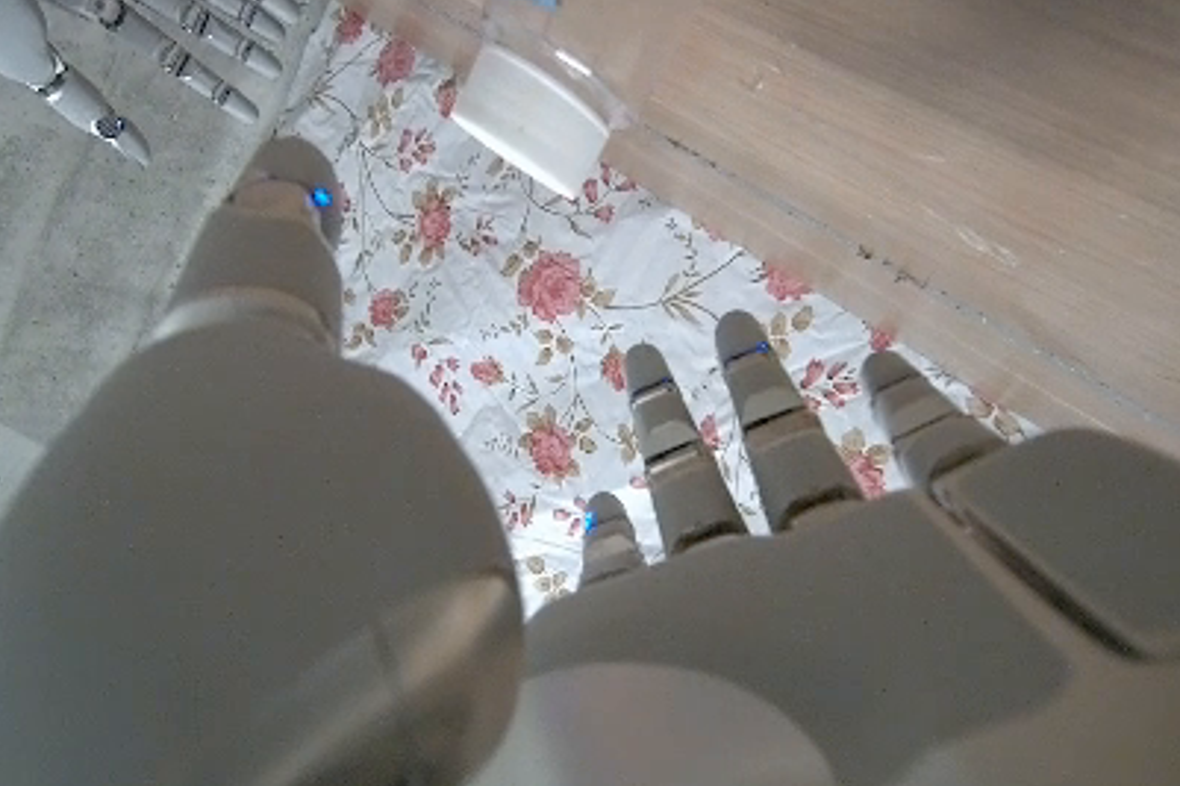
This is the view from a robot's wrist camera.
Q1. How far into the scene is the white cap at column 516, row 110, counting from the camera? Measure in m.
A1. 0.15 meters.

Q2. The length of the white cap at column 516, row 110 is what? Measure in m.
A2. 0.03 meters.

